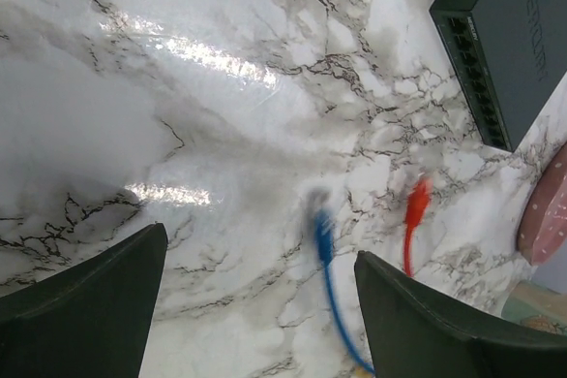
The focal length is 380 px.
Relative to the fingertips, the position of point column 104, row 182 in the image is higher.
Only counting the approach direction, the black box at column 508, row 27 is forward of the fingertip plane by 5.9 inches.
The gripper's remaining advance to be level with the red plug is 4.5 inches.
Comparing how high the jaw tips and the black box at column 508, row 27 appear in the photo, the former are lower.
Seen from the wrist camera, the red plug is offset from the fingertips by 4.7 inches right.
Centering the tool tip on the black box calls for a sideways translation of 5.8 inches right.
